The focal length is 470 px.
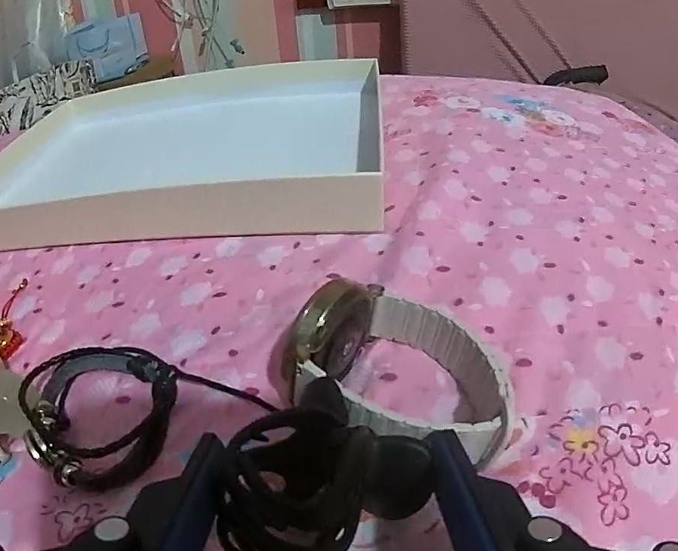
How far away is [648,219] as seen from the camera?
0.234m

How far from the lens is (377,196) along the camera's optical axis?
22.1cm

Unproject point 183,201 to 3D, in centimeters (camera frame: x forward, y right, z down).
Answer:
(22.9, -7.9, -3.9)

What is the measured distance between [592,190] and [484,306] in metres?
0.137

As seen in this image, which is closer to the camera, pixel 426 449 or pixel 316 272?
pixel 426 449

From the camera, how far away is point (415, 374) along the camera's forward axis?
16.4 cm

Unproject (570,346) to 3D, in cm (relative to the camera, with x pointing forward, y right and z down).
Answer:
(16.7, 9.2, 2.6)

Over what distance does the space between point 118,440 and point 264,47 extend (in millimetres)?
1064

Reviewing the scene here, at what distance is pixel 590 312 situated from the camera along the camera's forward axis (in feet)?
0.591

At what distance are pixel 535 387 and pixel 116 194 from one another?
0.716ft

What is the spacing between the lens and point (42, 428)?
130 mm

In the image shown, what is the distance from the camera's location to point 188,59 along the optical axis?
1.015 meters

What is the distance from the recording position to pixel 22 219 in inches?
9.36

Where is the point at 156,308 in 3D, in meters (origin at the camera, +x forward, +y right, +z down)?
(0.202, -0.083, 0.014)

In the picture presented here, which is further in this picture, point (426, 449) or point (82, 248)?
point (82, 248)

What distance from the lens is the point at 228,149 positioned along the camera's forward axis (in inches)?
13.10

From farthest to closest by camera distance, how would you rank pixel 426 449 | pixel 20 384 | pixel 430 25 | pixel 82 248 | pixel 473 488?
pixel 430 25
pixel 82 248
pixel 20 384
pixel 426 449
pixel 473 488

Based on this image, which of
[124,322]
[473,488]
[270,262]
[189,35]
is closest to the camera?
[473,488]

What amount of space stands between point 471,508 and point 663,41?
4.096ft

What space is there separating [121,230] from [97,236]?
0.72 inches

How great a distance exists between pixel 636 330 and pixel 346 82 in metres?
0.334

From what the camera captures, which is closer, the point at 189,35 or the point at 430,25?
the point at 430,25

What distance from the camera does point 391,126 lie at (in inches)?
13.14
